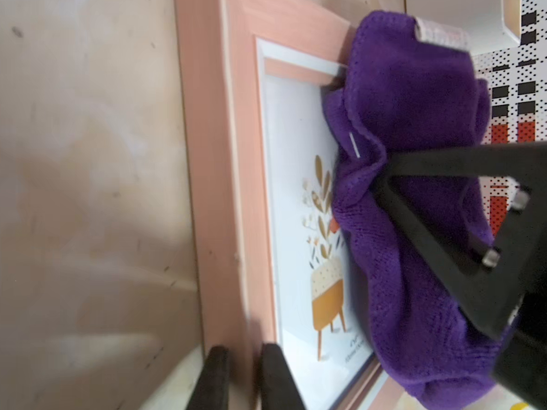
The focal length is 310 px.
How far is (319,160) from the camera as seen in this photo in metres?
0.147

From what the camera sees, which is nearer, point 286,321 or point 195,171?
point 195,171

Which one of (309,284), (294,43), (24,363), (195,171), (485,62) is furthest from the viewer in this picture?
(485,62)

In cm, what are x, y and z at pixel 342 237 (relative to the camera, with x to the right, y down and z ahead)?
(3.5, 1.5, 16.6)

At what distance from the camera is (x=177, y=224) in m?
0.095

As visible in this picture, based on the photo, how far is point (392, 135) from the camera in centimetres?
15.8

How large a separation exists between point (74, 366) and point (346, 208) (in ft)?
0.402

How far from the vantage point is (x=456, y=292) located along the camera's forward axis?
5.36 inches

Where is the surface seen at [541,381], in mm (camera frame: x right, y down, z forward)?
(85, 53, 113)

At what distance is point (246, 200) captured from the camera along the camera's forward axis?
3.55 inches

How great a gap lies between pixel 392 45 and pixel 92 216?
0.458ft

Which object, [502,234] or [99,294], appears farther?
[502,234]

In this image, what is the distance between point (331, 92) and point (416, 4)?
0.171m

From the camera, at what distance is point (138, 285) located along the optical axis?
0.283 feet

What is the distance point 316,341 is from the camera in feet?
0.483

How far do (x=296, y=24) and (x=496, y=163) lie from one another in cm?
8.8

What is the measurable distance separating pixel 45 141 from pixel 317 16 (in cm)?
10.7

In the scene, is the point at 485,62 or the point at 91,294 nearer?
the point at 91,294

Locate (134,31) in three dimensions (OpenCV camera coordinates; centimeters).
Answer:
(-3.8, -4.5, 7.9)

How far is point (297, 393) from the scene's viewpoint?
0.250ft

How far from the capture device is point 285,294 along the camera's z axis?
12.6cm

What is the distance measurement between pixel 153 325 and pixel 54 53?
73 millimetres

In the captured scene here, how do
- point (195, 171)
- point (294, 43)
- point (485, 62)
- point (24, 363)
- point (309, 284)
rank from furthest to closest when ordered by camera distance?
point (485, 62), point (309, 284), point (294, 43), point (195, 171), point (24, 363)
